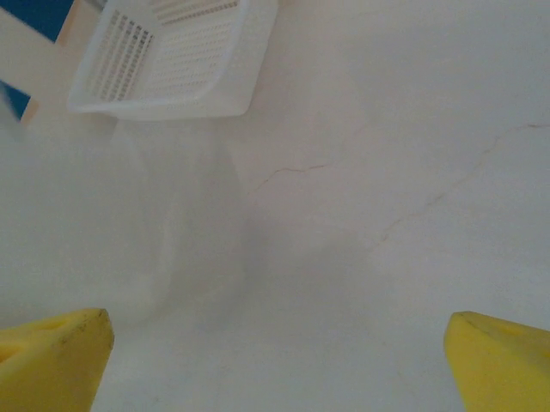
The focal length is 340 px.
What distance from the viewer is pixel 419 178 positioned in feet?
1.086

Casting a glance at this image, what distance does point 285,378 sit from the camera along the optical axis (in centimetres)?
33.7

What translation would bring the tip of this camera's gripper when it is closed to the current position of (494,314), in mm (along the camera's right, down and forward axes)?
(176, 53, 174)

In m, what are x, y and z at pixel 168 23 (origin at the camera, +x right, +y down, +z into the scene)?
(-0.201, -0.348, 0.637)

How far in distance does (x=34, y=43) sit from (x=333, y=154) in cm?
56.5

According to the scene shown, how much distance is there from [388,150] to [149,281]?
1.193 feet

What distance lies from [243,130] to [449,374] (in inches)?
14.39

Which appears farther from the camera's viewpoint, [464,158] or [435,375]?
[464,158]

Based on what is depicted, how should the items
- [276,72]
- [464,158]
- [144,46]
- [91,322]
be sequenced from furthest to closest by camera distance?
[144,46]
[276,72]
[464,158]
[91,322]

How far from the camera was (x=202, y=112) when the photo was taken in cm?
47.9

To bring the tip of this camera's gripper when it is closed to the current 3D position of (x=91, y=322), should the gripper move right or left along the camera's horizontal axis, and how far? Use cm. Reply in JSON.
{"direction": "left", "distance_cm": 4.8}

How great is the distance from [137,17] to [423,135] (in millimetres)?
563

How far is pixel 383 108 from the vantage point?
374 millimetres

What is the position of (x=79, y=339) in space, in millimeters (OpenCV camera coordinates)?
(-47, 33, 82)

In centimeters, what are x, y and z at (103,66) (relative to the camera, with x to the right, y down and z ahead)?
(-29.7, -24.4, 58.5)

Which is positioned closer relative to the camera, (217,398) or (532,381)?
(532,381)

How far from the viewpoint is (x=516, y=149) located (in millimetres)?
296

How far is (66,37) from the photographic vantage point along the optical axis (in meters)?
0.620

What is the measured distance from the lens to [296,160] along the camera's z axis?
0.414 meters

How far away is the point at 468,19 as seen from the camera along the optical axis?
1.162 feet

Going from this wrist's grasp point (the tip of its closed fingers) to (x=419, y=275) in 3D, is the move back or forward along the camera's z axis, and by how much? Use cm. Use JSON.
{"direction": "forward", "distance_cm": 21.0}

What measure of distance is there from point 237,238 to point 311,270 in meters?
0.110

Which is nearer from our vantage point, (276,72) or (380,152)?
(380,152)

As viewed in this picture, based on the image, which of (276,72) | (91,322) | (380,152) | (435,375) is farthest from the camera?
(276,72)

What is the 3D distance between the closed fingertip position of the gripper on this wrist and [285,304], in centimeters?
27.8

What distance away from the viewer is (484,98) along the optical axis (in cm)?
32.3

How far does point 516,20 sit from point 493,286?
0.858 feet
